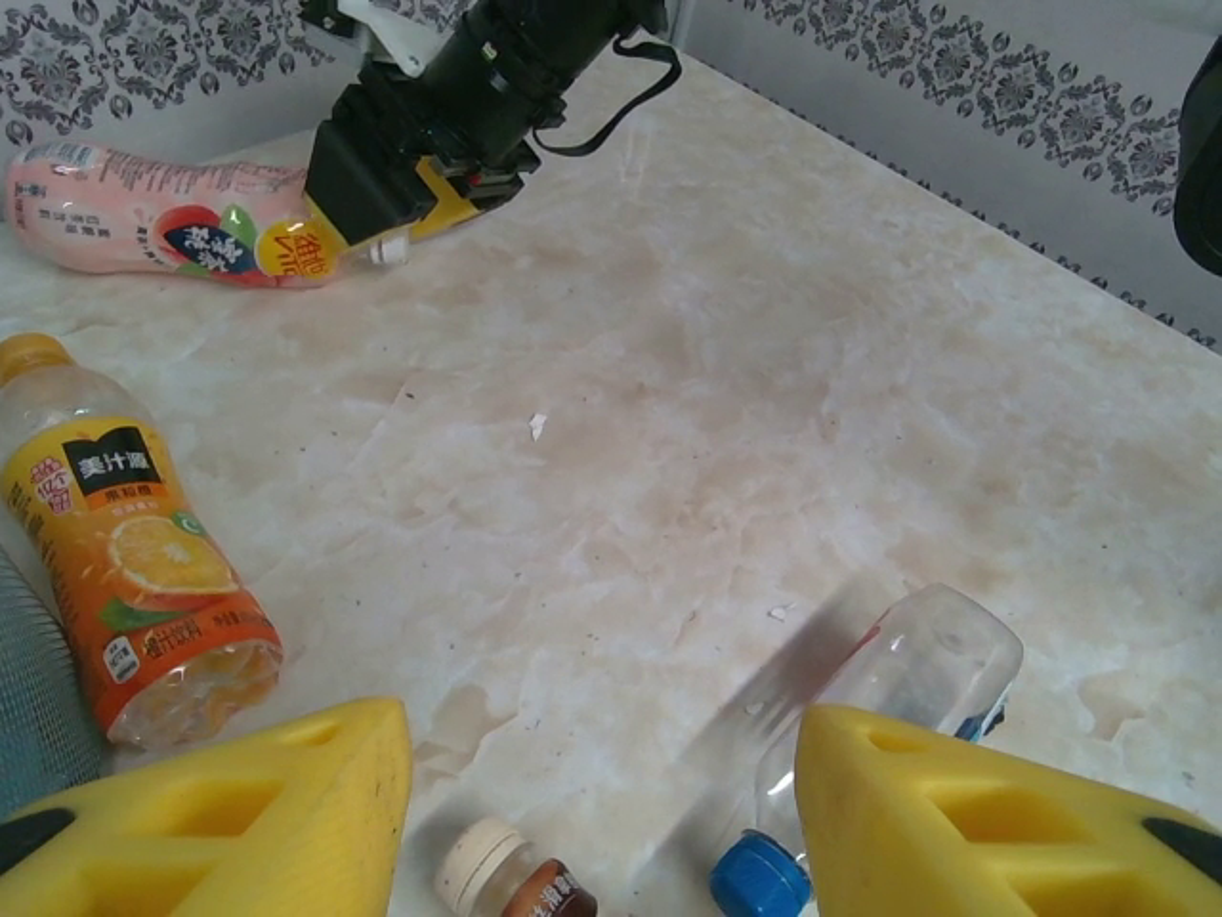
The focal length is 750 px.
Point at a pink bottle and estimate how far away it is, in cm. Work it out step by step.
Position in the image: (96, 209)
Endpoints: (170, 271), (179, 164)
Size in the image = √((179 - 170)² + (271 - 164)²) = 107 px
Real size ≈ 5.9 cm
Depth = focal length · real size / size in the image = 750 · 5.9 / 107 = 41.4 cm
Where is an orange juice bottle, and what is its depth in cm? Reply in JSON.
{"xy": [176, 648], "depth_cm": 25.2}
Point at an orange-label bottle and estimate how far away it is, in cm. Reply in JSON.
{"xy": [149, 597], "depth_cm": 26.1}
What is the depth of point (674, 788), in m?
0.31
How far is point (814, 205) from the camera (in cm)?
60.0
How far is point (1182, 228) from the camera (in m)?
0.25
